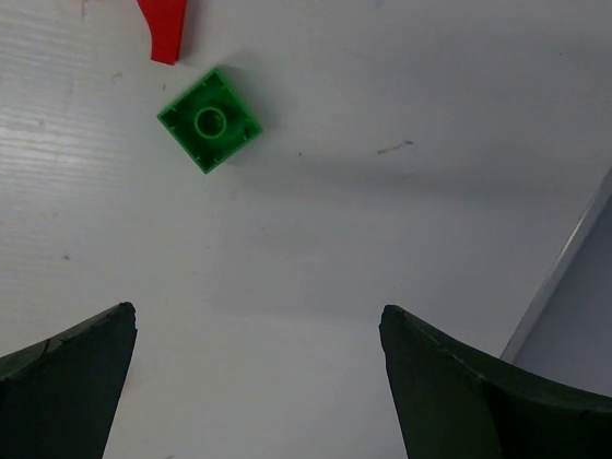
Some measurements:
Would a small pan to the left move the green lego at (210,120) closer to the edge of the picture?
no
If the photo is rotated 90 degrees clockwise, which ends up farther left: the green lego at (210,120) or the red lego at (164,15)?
the green lego
